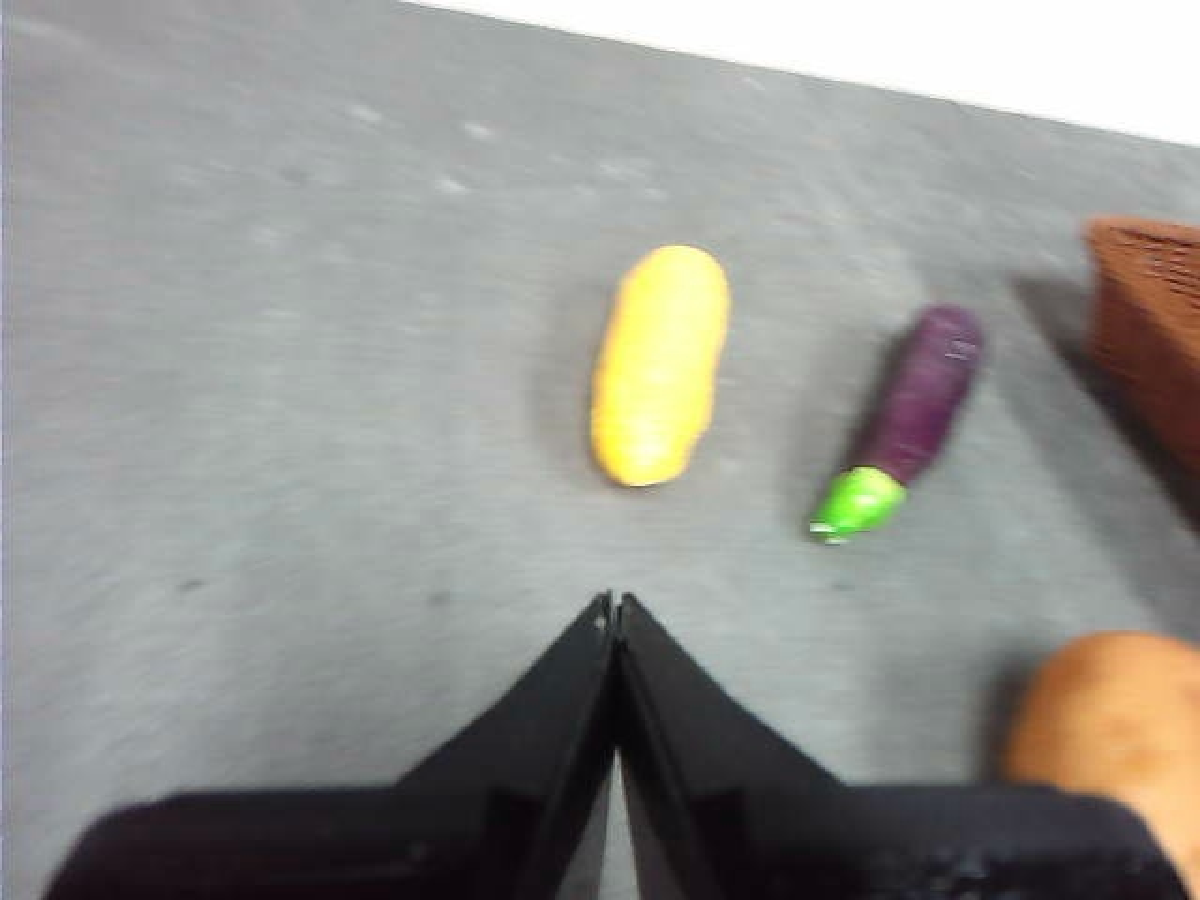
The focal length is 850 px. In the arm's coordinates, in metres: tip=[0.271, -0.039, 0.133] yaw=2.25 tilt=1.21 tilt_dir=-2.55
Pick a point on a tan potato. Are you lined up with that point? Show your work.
Tan potato: at (1109, 737)
Where the gripper would land if lowered straight down: below the image
Gap right in the image ≈ 0.156 m
Gap up in the image ≈ 0.040 m
Image right, in the arm's axes = (cos(yaw), sin(yaw)) = (cos(2.25), sin(2.25)) = (-0.628, 0.778)
Image up, in the arm's axes = (-sin(yaw), cos(yaw)) = (-0.778, -0.628)
Move = gap right * image right + gap up * image up = 0.156 * (-0.628, 0.778) + 0.040 * (-0.778, -0.628) = (-0.129, 0.096) m
New position = tip + move = (0.271, -0.039) + (-0.129, 0.096) = (0.142, 0.057) m
Length of the move = sqrt((-0.129)^2 + 0.096^2) = 0.161 m
Lined up (within 0.02 m)? 0.161 >= 0.02, so no
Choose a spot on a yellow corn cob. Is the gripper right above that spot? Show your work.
Yellow corn cob: at (660, 362)
Where the gripper would land if lowered straight down: below the image
Gap right in the image ≈ 0.037 m
Gap up in the image ≈ 0.182 m
Image right, in the arm's axes = (cos(yaw), sin(yaw)) = (cos(2.25), sin(2.25)) = (-0.628, 0.778)
Image up, in the arm's axes = (-sin(yaw), cos(yaw)) = (-0.778, -0.628)
Move = gap right * image right + gap up * image up = 0.037 * (-0.628, 0.778) + 0.182 * (-0.778, -0.628) = (-0.165, -0.086) m
New position = tip + move = (0.271, -0.039) + (-0.165, -0.086) = (0.106, -0.125) m
Length of the move = sqrt((-0.165)^2 + (-0.086)^2) = 0.186 m
Lined up (within 0.02 m)? 0.186 >= 0.02, so no
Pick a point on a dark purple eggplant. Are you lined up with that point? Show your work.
Dark purple eggplant: at (910, 409)
Where the gripper would land if lowered straight down: below the image
Gap right in the image ≈ 0.143 m
Gap up in the image ≈ 0.188 m
Image right, in the arm's axes = (cos(yaw), sin(yaw)) = (cos(2.25), sin(2.25)) = (-0.628, 0.778)
Image up, in the arm's axes = (-sin(yaw), cos(yaw)) = (-0.778, -0.628)
Move = gap right * image right + gap up * image up = 0.143 * (-0.628, 0.778) + 0.188 * (-0.778, -0.628) = (-0.236, -0.007) m
New position = tip + move = (0.271, -0.039) + (-0.236, -0.007) = (0.035, -0.046) m
Length of the move = sqrt((-0.236)^2 + (-0.007)^2) = 0.236 m
Lined up (within 0.02 m)? 0.236 >= 0.02, so no
